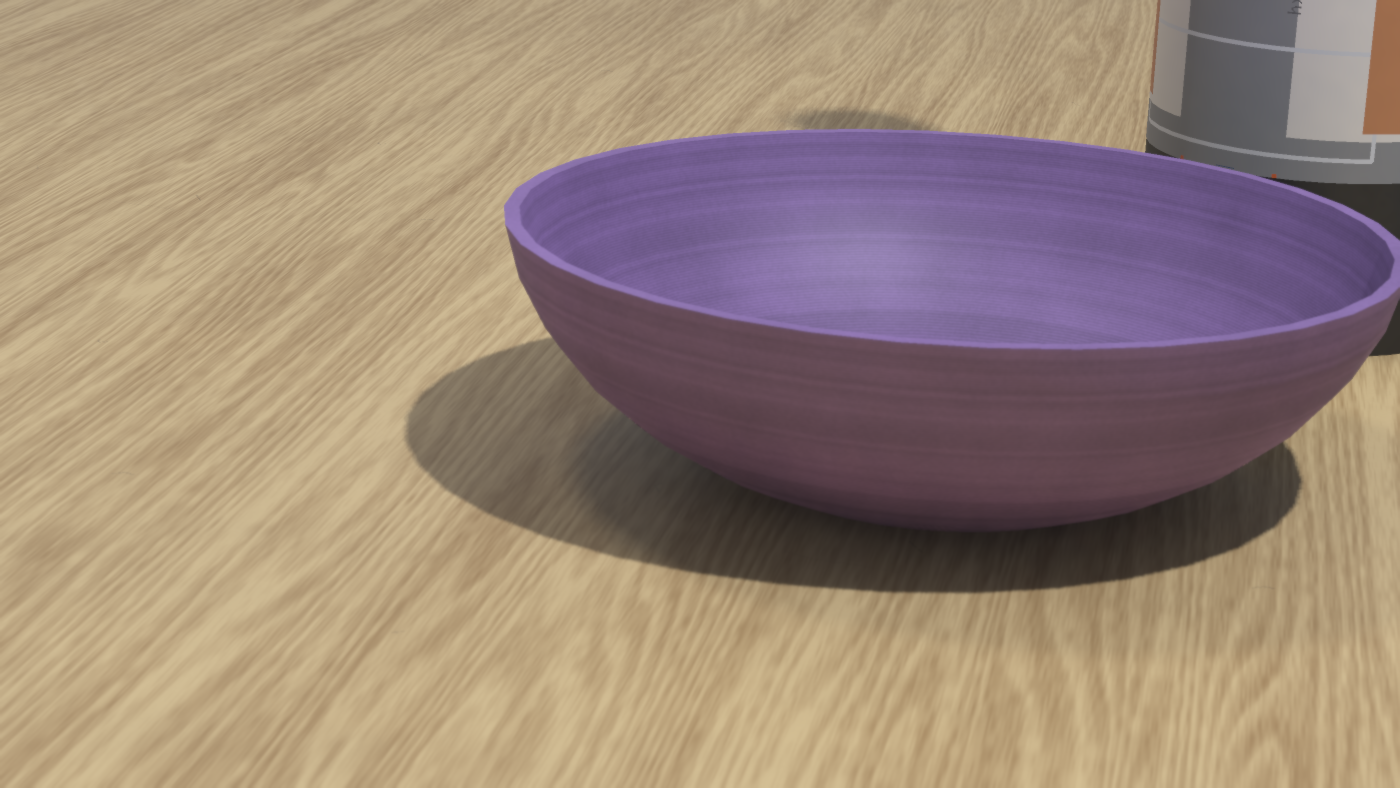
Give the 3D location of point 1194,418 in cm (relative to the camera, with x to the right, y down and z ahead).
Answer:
(8.5, 0.4, 51.7)

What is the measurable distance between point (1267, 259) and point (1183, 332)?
0.023 m

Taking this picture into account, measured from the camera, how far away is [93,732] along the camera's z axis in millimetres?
457

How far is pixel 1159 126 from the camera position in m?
0.698

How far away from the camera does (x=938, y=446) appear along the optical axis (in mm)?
513

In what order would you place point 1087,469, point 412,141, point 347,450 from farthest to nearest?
point 412,141 > point 347,450 > point 1087,469

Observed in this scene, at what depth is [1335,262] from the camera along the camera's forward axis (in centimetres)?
60.2

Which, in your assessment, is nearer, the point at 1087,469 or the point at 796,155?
the point at 1087,469

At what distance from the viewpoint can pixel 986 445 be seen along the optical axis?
0.512m

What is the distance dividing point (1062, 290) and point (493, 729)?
0.227 meters

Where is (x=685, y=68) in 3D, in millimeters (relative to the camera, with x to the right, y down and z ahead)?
(-5, -106, 983)

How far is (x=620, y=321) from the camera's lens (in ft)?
1.731

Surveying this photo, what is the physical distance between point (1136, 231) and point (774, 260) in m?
0.078

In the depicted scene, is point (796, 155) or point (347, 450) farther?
point (796, 155)

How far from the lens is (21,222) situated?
0.754 metres

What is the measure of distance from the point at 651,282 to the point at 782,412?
4.59 inches

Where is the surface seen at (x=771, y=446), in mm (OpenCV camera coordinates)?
(12, 9, 526)

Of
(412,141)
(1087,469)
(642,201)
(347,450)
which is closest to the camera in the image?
(1087,469)

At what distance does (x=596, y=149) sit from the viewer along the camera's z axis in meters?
0.861

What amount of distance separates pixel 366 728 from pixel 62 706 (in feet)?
0.155

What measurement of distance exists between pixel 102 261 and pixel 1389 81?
302 millimetres

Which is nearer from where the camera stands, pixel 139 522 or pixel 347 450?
pixel 139 522

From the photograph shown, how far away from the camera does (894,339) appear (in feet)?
1.644
